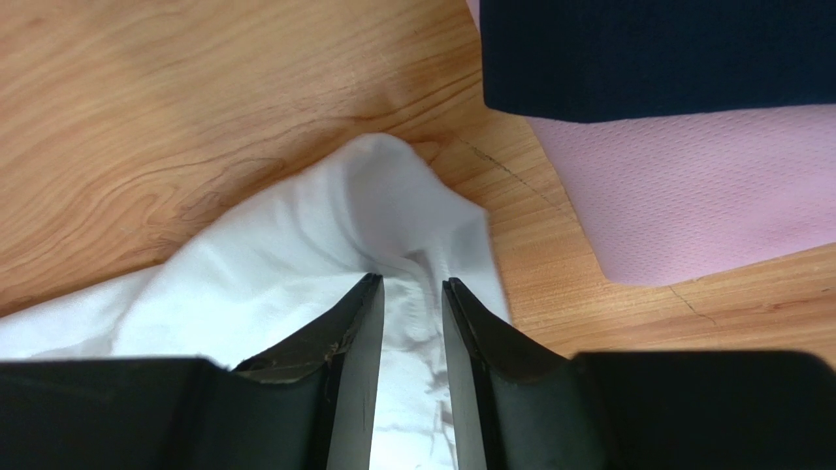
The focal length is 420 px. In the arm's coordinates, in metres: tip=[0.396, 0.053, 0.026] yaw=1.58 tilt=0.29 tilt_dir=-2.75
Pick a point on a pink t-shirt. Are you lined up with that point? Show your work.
Pink t-shirt: pixel (707, 196)
Going straight down, the gripper lands at: (411, 276)
Gap right in the image ≈ 0.074 m
Gap up in the image ≈ 0.048 m
Image right, in the arm's axes = (cos(yaw), sin(yaw)) = (cos(1.58), sin(1.58)) = (-0.009, 1.000)
Image up, in the arm's axes = (-sin(yaw), cos(yaw)) = (-1.000, -0.009)
Move = gap right * image right + gap up * image up = 0.074 * (-0.009, 1.000) + 0.048 * (-1.000, -0.009) = (-0.049, 0.074) m
Target = tip + move = (0.396, 0.053) + (-0.049, 0.074) = (0.347, 0.127) m
Distance to move = sqrt((-0.049)^2 + 0.074^2) = 0.089 m
Lined up (within 0.02 m)? 0.089 >= 0.02, so no
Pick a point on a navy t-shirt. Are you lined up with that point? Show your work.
Navy t-shirt: pixel (667, 59)
Going straight down, the gripper lands at: (411, 276)
Gap right in the image ≈ 0.050 m
Gap up in the image ≈ 0.083 m
Image right, in the arm's axes = (cos(yaw), sin(yaw)) = (cos(1.58), sin(1.58)) = (-0.009, 1.000)
Image up, in the arm's axes = (-sin(yaw), cos(yaw)) = (-1.000, -0.009)
Move = gap right * image right + gap up * image up = 0.050 * (-0.009, 1.000) + 0.083 * (-1.000, -0.009) = (-0.083, 0.049) m
Target = tip + move = (0.396, 0.053) + (-0.083, 0.049) = (0.313, 0.102) m
Distance to move = sqrt((-0.083)^2 + 0.049^2) = 0.096 m
Lined up (within 0.02 m)? 0.096 >= 0.02, so no
